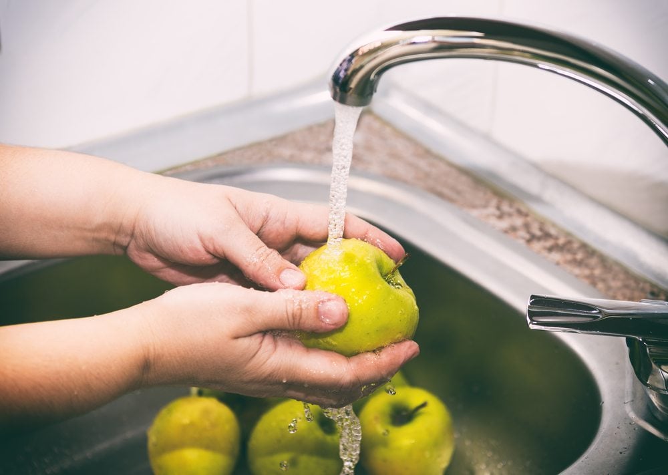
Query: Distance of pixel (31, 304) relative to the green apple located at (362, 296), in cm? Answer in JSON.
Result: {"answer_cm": 25.9}
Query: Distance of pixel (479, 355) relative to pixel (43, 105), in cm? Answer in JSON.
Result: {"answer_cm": 37.7}
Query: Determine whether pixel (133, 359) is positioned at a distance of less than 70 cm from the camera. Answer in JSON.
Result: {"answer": true}
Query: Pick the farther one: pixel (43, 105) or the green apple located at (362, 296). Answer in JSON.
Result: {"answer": "pixel (43, 105)"}
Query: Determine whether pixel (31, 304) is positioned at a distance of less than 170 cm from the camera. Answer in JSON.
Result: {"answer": true}
